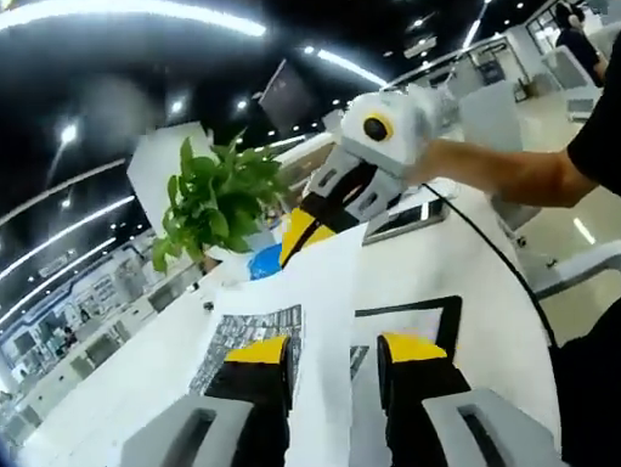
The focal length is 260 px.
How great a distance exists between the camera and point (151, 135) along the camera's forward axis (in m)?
2.86

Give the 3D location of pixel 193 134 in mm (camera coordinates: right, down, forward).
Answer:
(-1816, -1473, 3437)

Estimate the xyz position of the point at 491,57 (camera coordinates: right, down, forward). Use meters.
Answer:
(3.765, -3.673, 3.431)

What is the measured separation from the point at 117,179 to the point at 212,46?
9.208ft

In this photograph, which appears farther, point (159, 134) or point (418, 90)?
point (159, 134)

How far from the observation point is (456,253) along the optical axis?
0.844 ft

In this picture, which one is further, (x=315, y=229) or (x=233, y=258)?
(x=233, y=258)

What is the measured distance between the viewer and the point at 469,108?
38.28 inches

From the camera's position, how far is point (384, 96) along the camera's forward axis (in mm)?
185

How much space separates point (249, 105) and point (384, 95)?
455.1 cm

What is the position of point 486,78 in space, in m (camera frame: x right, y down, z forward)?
(3.664, -3.229, 3.710)

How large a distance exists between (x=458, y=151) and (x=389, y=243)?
179mm

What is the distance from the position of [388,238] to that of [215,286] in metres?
0.62

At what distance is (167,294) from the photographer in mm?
2833

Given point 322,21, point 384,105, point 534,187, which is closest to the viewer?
point 384,105

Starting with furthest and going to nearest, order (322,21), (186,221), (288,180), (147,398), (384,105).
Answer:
(322,21) > (288,180) > (186,221) > (147,398) > (384,105)

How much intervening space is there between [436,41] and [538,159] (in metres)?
5.77

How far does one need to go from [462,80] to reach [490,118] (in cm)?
475.8

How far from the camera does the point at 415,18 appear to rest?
10.287ft

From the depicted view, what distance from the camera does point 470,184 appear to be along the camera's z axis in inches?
11.63

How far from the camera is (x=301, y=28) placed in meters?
2.71

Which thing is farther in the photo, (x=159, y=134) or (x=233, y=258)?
(x=159, y=134)

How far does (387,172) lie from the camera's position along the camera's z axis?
226mm
